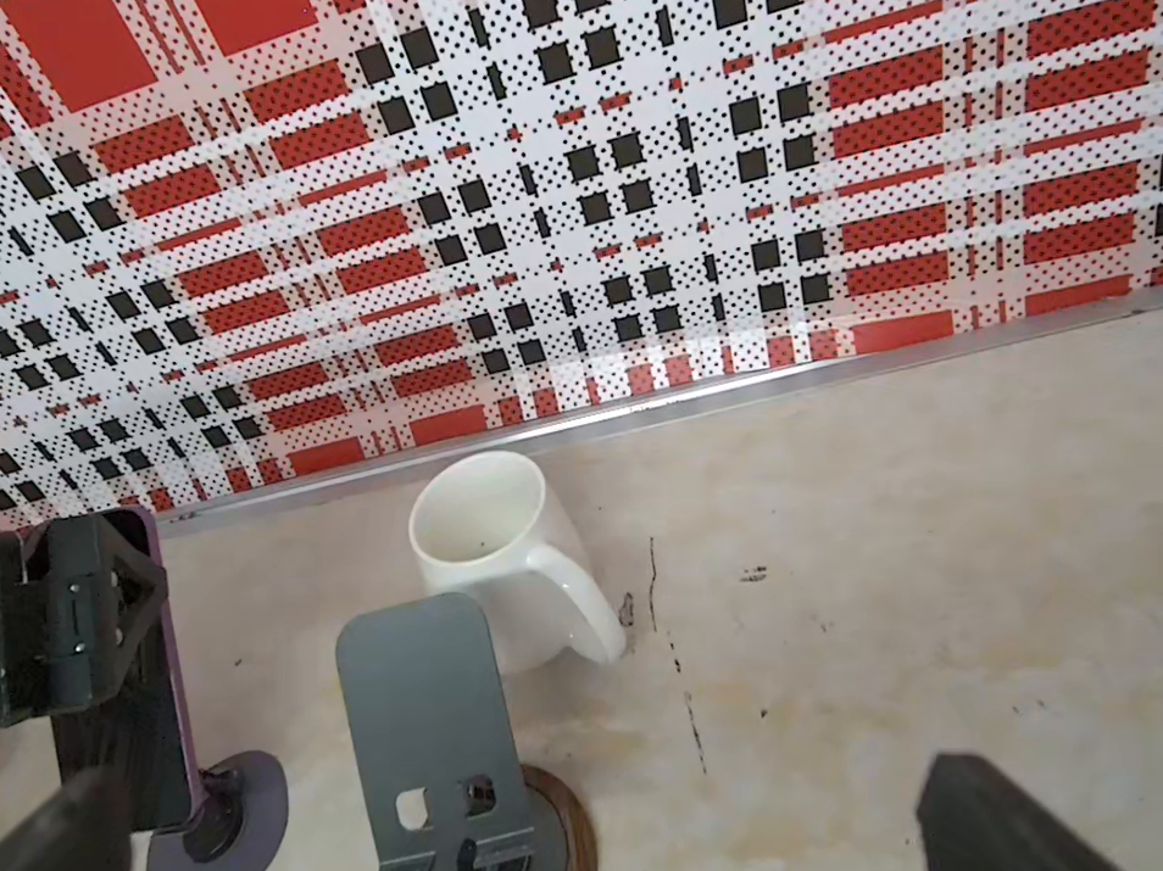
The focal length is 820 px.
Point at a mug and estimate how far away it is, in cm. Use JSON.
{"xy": [532, 571], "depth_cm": 42.4}
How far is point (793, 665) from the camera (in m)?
0.42
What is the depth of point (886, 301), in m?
0.59
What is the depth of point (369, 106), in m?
0.53
